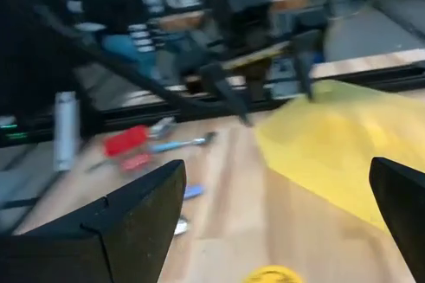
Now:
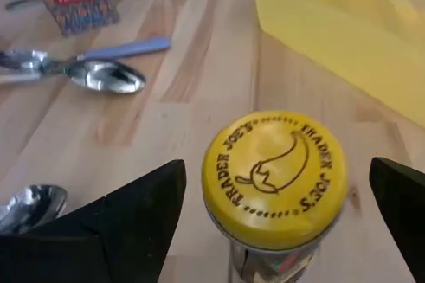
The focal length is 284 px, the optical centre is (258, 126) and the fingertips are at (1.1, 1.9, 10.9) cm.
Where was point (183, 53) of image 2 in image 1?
[213, 195]
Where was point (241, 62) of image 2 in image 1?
[256, 197]
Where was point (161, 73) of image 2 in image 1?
[199, 214]
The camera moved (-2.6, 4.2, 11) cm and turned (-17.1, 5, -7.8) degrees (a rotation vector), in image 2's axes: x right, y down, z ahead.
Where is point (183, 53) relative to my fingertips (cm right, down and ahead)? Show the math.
Same point in image 1: (213, 195)
Lens distortion: small
Without the rotation = (213, 195) rotated by (17.1, -5, 7.8) degrees = (185, 101)
Disparity in y = 101 - 53 = 48 px
Pixels from centre = 101 - 126 = -25 px
Depth = (focal length × move down - pixels from centre × move ahead) / disparity = (284 × 4.2 - (-25) × 11) / 48 = (1192.8 - (-275)) / 48 = 1467.8 / 48 = 30.6 cm
Right of the camera = (x - centre x) × depth / focal length = (183 - 258) × 30.6 / 284 = -8.1 cm
Down from the camera = (y - centre y) × depth / focal length = (53 - 126) × 30.6 / 284 = -7.9 cm
Offset = (right, down, depth) - fingertips = (-8.1, -7.9, 30.6) - (1.1, 1.9, 10.9) = (-9.2, -9.8, 19.7) cm
Would closing now pinch that exact spot? no
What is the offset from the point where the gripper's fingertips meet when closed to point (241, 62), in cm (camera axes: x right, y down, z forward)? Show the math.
Same point in image 1: (256, 197)
Lens distortion: small
Without the rotation = (256, 197) rotated by (17.1, -5, 7.8) degrees = (228, 109)
Disparity in y = 109 - 62 = 47 px
Pixels from centre = 109 - 126 = -17 px
Depth = (focal length × move down - pixels from centre × move ahead) / disparity = (284 × 4.2 - (-17) × 11) / 47 = (1192.8 - (-187)) / 47 = 1379.8 / 47 = 29.4 cm
Right of the camera = (x - centre x) × depth / focal length = (241 - 258) × 29.4 / 284 = -1.8 cm
Down from the camera = (y - centre y) × depth / focal length = (62 - 126) × 29.4 / 284 = -6.6 cm
Offset = (right, down, depth) - fingertips = (-1.8, -6.6, 29.4) - (1.1, 1.9, 10.9) = (-2.9, -8.5, 18.5) cm
Would closing now pinch that exact spot? no
